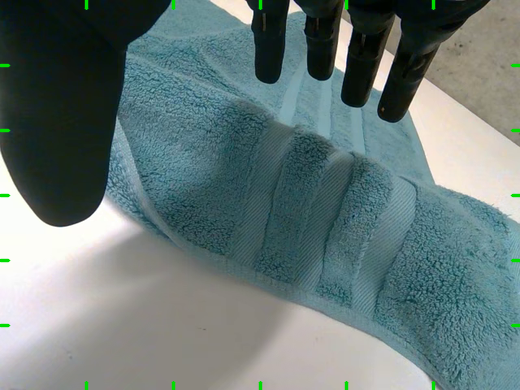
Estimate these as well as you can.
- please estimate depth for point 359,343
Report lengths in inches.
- Approximately 6.9 inches.
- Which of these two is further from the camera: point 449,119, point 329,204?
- I think point 449,119.
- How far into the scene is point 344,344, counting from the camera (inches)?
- I'd estimate 6.8 inches.
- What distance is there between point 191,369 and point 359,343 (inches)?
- 3.7 inches or so.
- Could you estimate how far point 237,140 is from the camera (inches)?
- 7.1 inches, roughly.
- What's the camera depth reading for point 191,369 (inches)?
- 5.4 inches or so.
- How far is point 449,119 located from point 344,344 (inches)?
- Approximately 19.2 inches.
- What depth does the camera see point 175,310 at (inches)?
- Roughly 5.9 inches from the viewpoint.
